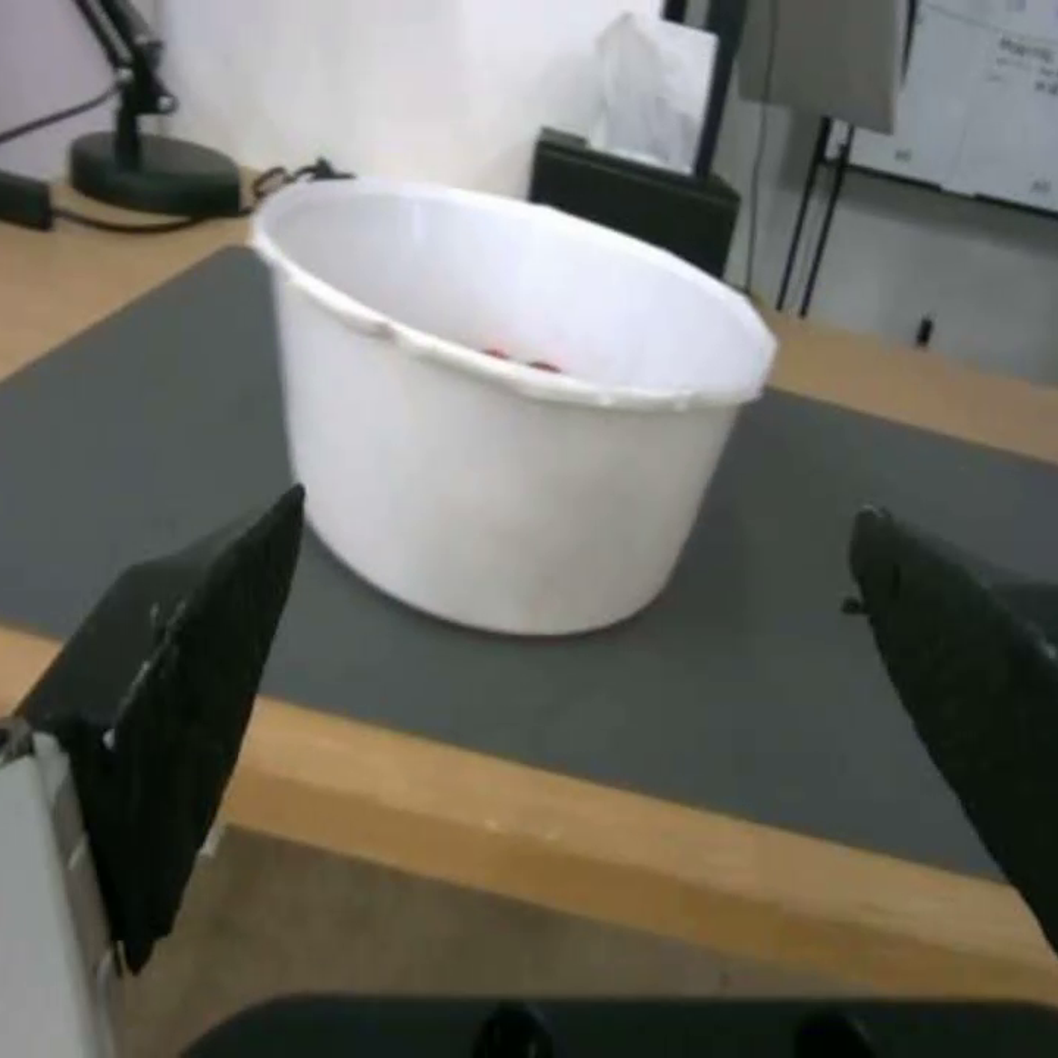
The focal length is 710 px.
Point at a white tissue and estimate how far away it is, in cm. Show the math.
Position in the image: (654, 63)
Edge pixels: (601, 81), (706, 102)
Apparent span = √((706 − 601)² + (102 − 81)²) = 107 px
Actual span ≈ 10.2 cm
Depth = focal length × actual span ÷ apparent span = 710 × 10.2 ÷ 107 = 67.7 cm
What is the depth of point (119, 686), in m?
0.080
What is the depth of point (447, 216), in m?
0.410
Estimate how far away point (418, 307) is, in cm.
41.0
